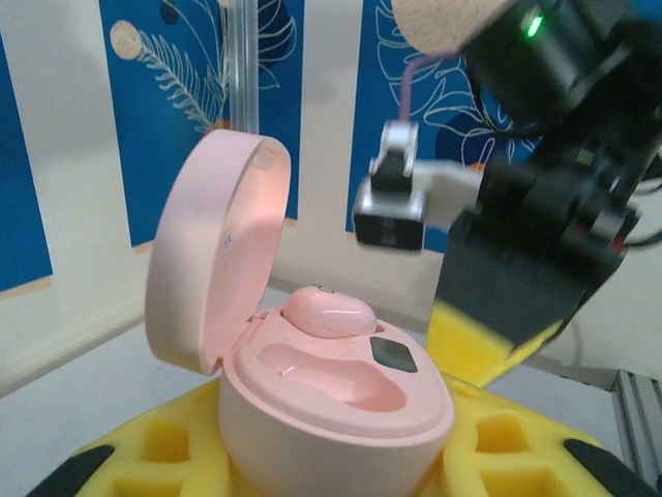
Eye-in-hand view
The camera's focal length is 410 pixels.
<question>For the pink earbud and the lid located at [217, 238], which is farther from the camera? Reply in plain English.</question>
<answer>It would be the pink earbud.</answer>
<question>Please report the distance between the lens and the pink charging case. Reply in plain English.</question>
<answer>It's about 0.056 meters away.</answer>
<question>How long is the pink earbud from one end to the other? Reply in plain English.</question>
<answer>Around 0.019 meters long.</answer>
